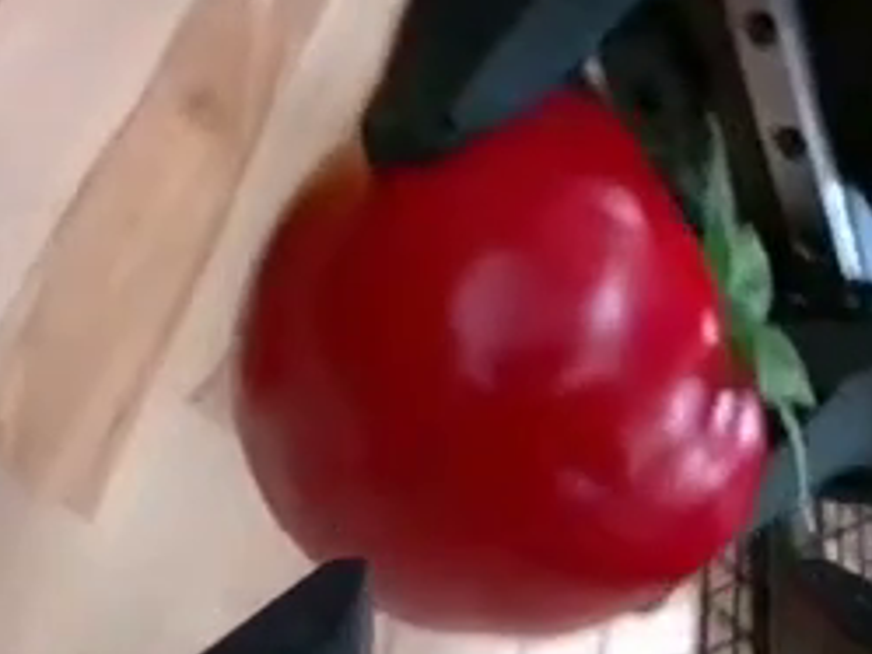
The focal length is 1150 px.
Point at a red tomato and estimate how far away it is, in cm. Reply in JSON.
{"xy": [495, 396], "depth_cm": 11.8}
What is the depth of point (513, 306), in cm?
11.7
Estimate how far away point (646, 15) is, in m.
0.194
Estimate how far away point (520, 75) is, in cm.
12.1
